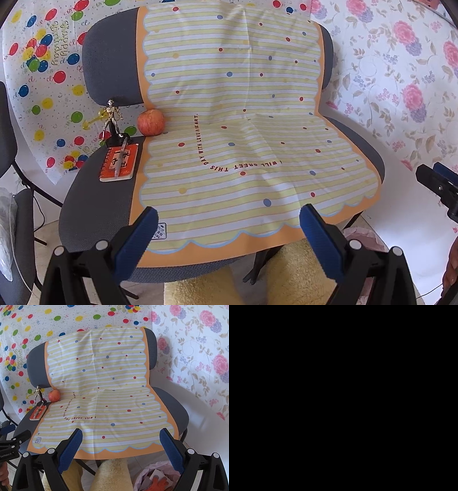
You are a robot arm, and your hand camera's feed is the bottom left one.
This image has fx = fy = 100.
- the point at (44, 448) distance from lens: 27.3 centimetres
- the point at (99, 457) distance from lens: 27.2 centimetres
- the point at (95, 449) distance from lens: 28.5 centimetres
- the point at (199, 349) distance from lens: 40.2 centimetres
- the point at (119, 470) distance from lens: 31.1 centimetres
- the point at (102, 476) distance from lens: 29.2 centimetres
